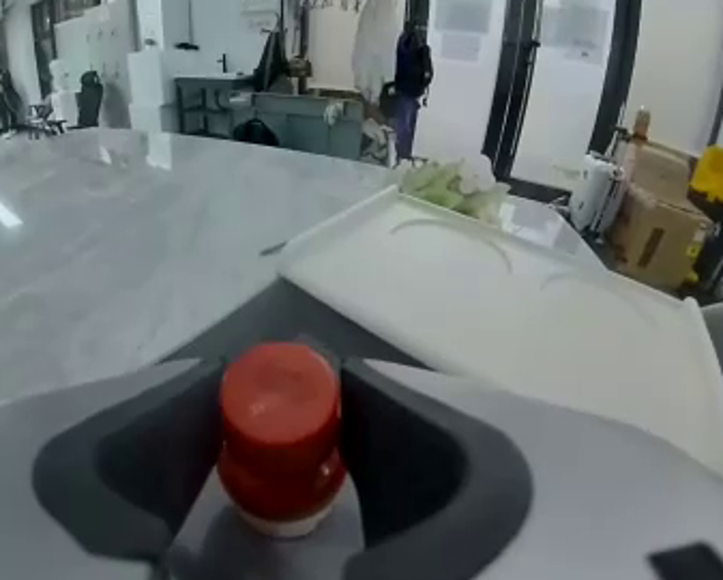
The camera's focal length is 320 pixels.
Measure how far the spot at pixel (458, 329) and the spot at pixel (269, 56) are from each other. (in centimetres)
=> about 268.9 cm
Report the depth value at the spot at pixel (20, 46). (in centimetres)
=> about 249.8 cm
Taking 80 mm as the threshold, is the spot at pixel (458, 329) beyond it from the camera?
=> yes
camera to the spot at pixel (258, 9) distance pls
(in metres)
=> about 1.901 m
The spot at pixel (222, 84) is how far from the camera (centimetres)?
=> about 208.5 cm
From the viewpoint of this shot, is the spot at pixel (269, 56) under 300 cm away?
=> yes
